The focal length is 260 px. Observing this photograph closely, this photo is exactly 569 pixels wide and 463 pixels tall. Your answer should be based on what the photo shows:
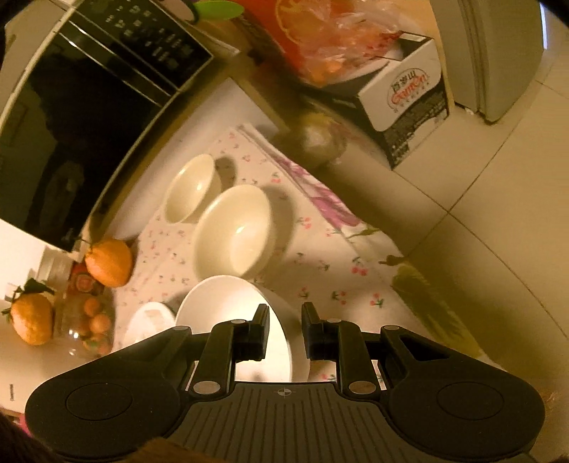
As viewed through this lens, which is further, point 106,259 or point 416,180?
point 416,180

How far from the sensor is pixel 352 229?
0.231 m

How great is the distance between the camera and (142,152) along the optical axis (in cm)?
40.1

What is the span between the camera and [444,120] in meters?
0.520

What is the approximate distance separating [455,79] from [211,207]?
0.585m

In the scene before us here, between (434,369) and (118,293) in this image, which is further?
(118,293)

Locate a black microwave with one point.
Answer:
(72, 117)

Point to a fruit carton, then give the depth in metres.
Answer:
[401,102], 0.432 metres

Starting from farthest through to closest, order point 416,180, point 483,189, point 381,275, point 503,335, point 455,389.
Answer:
point 416,180, point 483,189, point 503,335, point 381,275, point 455,389

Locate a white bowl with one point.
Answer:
(234, 317)

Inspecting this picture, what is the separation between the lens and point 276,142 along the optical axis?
0.519 m

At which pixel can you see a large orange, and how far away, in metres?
[108, 263], 0.390 metres

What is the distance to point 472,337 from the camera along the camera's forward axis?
153 mm

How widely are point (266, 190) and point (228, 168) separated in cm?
10.0

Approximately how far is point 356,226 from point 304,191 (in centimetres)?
7.1

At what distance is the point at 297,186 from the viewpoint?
27.9 cm

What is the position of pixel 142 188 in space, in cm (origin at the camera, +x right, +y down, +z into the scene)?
(-26.5, -10.8, 43.8)

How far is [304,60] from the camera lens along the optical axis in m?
0.447

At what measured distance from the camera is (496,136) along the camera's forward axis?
43.2 cm

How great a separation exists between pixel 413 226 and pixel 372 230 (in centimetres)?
31.9

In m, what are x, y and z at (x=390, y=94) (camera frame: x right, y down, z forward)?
(0.195, -0.283, 0.409)
